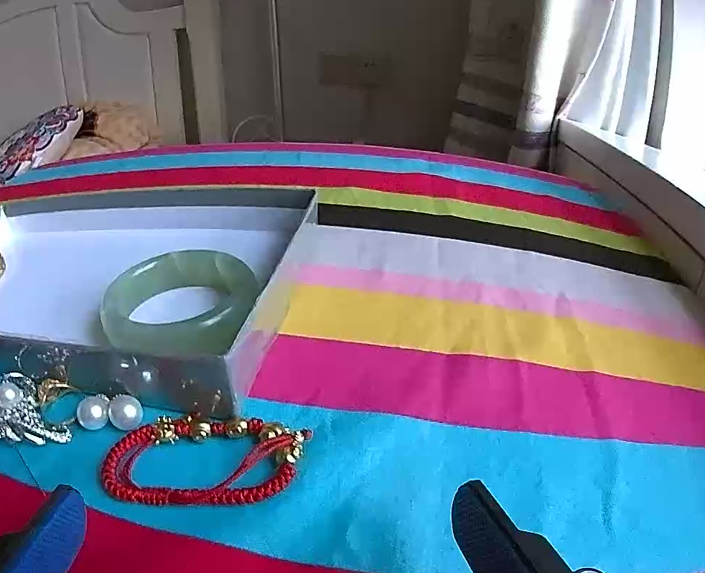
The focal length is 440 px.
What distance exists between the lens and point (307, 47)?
1031 mm

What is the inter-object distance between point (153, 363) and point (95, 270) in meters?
0.15

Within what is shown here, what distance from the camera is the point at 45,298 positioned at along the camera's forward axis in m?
0.23

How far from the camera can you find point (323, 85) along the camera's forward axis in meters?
1.08

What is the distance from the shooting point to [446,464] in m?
0.15

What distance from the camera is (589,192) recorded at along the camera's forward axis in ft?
1.57

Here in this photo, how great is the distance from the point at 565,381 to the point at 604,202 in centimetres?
36.1

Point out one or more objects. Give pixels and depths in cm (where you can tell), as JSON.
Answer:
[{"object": "striped cloth", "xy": [483, 395], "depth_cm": 17.9}, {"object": "red cord bracelet", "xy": [203, 467]}, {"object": "shallow white box", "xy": [153, 201], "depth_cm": 30.0}, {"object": "silver brooch", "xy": [13, 420], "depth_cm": 13.4}, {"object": "white headboard", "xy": [52, 50], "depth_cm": 100.4}, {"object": "green jade bangle", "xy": [181, 301]}]

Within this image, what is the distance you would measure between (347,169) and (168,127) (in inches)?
36.63

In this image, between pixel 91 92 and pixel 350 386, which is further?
pixel 91 92

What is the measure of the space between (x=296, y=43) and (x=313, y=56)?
0.06 meters

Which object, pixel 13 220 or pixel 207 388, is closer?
pixel 207 388

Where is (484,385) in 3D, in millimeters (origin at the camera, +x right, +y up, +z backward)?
(59, -41, -185)

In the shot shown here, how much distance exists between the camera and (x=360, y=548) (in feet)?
0.39

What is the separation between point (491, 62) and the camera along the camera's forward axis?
0.76m

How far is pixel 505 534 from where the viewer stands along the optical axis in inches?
3.14

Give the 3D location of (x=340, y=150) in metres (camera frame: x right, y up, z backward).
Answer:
(-0.009, 0.163, -0.516)

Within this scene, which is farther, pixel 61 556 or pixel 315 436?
pixel 315 436
